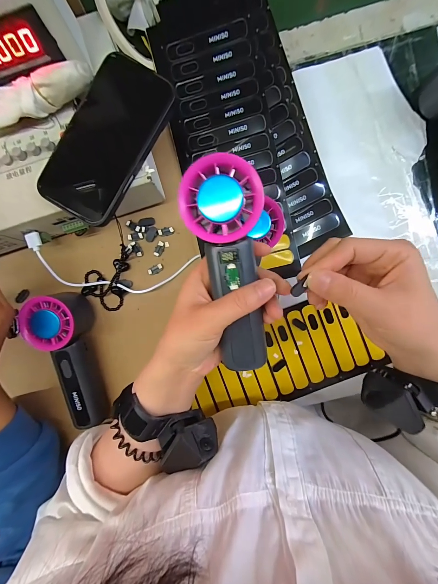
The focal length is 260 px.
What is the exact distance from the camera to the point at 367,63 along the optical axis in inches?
11.82

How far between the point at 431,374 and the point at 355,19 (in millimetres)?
401

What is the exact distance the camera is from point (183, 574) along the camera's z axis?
0.138 m

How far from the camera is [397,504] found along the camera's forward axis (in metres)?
0.184

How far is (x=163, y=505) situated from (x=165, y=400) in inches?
2.73

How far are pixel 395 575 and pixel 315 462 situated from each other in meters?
0.071

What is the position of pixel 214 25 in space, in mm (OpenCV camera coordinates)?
(-5, -297, 286)

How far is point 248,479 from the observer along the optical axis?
190 mm

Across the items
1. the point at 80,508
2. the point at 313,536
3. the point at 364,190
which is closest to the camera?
the point at 313,536

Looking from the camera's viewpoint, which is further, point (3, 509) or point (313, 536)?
point (3, 509)

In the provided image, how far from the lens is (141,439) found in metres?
0.222

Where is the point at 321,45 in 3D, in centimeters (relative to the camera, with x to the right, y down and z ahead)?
(12.4, -29.9, 31.2)

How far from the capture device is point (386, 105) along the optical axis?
0.994 feet

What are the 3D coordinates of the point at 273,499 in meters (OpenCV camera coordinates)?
(0.040, 0.152, 0.188)

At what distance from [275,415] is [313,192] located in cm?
24.7

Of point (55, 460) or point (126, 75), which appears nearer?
point (126, 75)

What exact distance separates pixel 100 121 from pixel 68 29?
0.218ft

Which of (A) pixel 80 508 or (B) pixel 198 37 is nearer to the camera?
(A) pixel 80 508

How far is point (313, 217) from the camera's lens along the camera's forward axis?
0.994 ft

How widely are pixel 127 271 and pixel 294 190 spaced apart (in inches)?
8.89

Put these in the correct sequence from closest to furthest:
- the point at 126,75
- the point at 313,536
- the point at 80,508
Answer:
the point at 313,536
the point at 80,508
the point at 126,75

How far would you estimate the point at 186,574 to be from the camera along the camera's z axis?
13.9 cm

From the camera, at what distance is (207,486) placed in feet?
0.607
